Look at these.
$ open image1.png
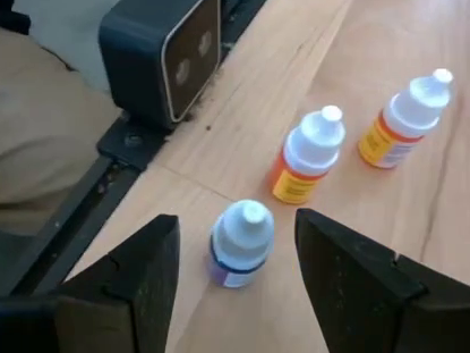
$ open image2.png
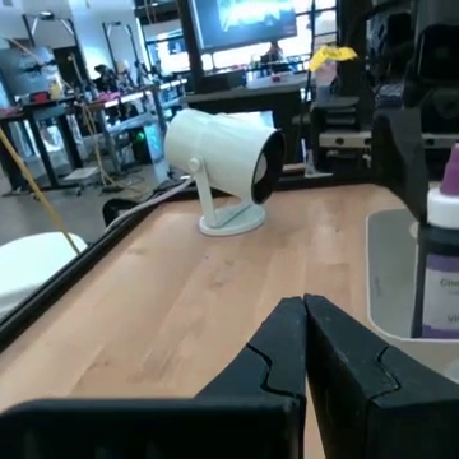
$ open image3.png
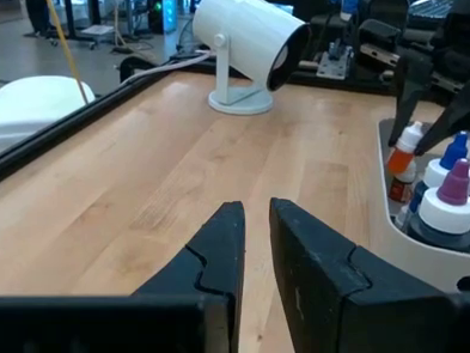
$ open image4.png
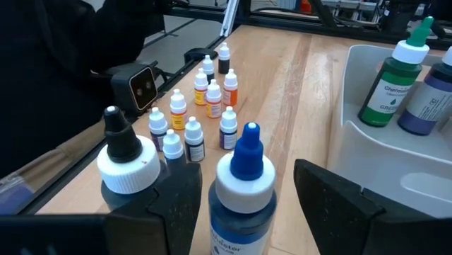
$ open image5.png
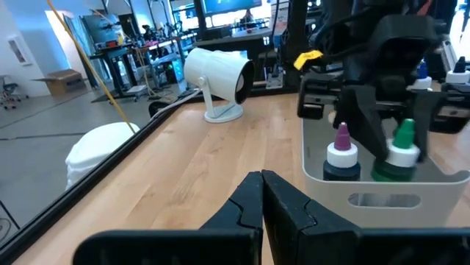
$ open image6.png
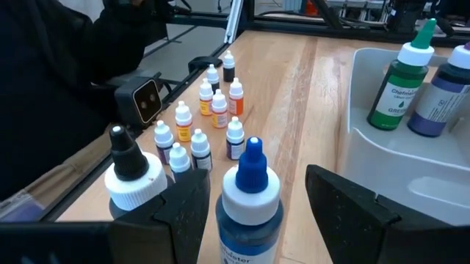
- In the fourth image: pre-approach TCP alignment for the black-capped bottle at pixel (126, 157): 0.056 m to the left, 0.007 m up
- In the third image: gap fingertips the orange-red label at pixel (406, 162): 0.268 m
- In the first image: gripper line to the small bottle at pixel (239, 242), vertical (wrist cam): 0.004 m down
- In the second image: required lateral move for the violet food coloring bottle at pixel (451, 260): right
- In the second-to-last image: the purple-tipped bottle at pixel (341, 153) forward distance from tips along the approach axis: 0.116 m
